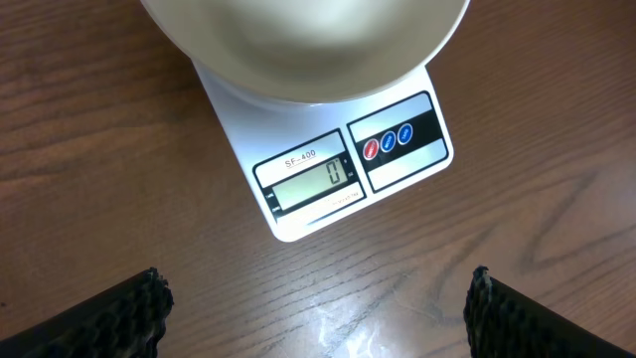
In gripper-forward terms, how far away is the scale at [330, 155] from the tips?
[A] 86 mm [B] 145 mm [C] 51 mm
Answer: B
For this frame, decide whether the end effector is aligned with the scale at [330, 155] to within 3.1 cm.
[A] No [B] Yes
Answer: B
